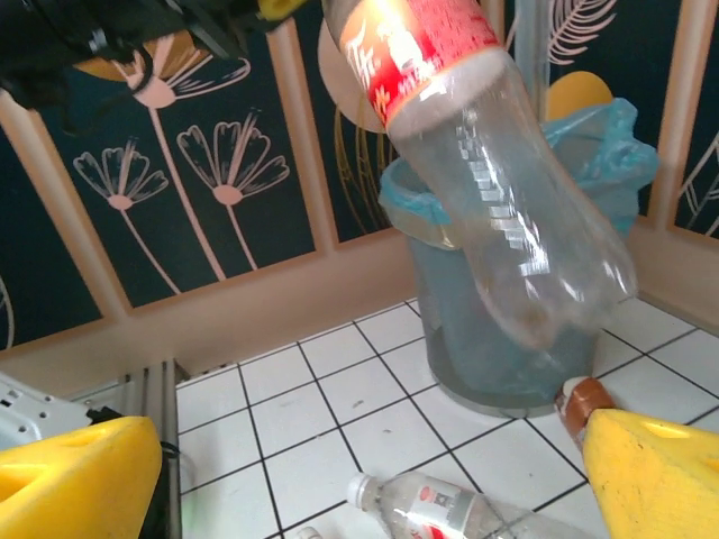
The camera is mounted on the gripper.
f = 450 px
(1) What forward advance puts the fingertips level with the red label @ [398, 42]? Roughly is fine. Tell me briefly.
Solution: Estimated 0.13 m.
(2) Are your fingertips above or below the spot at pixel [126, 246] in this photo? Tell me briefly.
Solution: The fingertips appear below the spot at pixel [126, 246] in the photo.
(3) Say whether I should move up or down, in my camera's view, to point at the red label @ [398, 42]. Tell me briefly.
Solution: Up, as the camera sees it.
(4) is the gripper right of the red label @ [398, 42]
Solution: No
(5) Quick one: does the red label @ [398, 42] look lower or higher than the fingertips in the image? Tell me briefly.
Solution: The red label @ [398, 42] is higher in the image.
